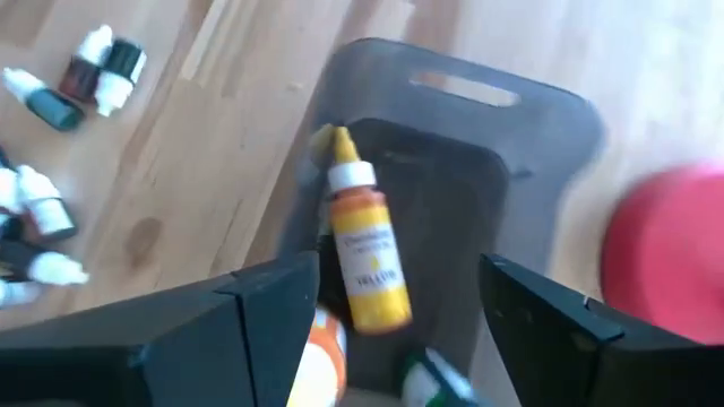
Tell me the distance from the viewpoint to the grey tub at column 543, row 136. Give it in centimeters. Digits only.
26.2

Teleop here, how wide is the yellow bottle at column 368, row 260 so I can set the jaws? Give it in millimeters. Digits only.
34

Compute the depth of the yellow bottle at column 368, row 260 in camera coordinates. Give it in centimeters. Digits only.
20.4

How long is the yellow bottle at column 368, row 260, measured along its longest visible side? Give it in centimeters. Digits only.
12.4

